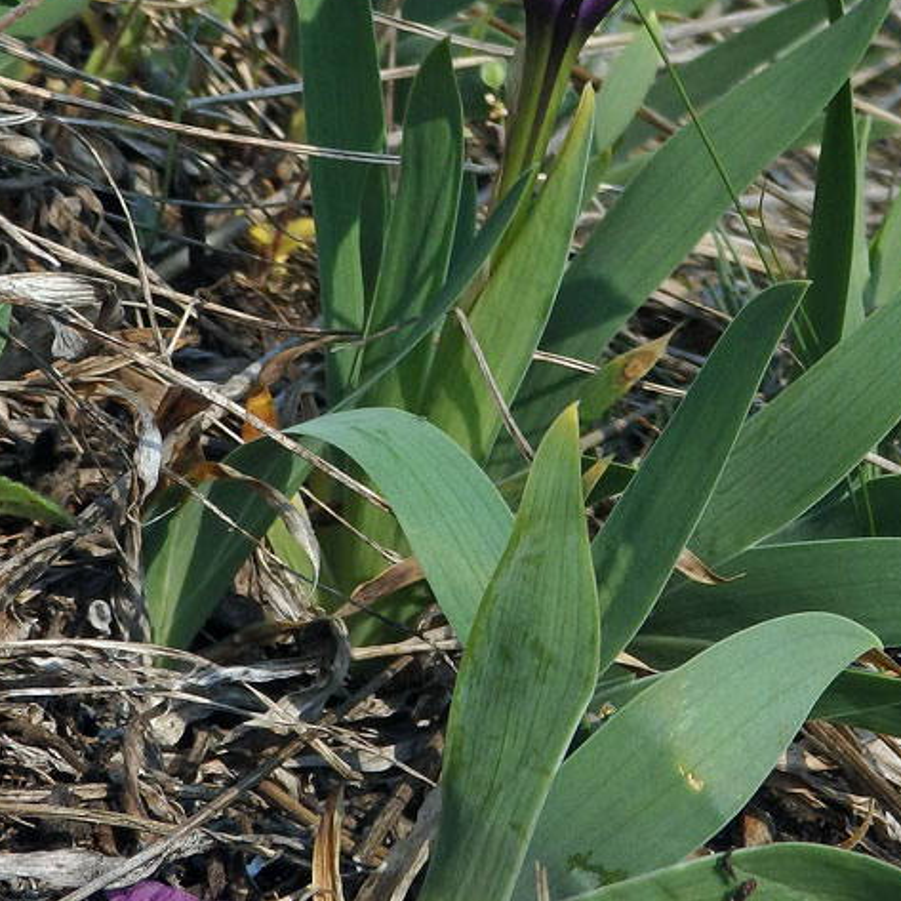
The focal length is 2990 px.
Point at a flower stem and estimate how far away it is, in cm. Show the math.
Pixel: (536, 100)
Endpoints: (496, 202), (559, 23)
Size in the image = sqrt((559 - 496)^2 + (202 - 23)^2) = 190 px
Real size: about 1.7 cm
Depth = focal length * real size / size in the image = 2990 * 1.7 / 190 = 26.8 cm
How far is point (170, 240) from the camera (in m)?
0.308
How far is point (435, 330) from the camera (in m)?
0.269
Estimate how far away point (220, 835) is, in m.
0.268
